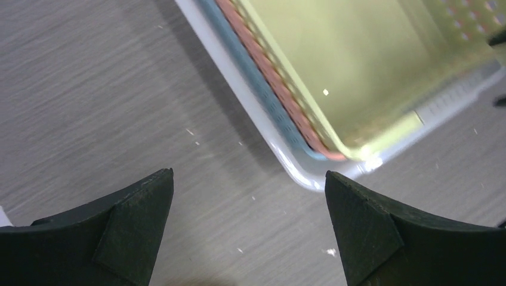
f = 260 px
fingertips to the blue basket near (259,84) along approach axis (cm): 11.2
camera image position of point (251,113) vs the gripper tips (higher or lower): higher
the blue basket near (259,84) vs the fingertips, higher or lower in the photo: higher
